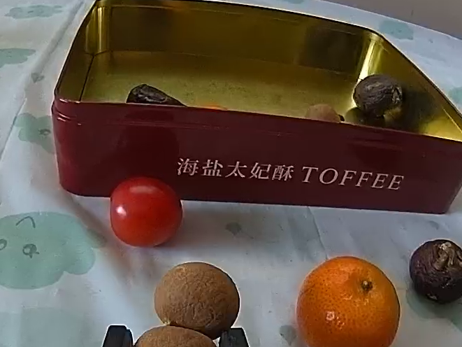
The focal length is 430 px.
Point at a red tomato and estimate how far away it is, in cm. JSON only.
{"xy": [145, 210], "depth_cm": 17.5}
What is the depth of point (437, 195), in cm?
21.7
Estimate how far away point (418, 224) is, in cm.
21.8
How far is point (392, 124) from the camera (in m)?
0.30
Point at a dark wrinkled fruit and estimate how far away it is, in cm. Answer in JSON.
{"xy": [441, 270], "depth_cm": 17.3}
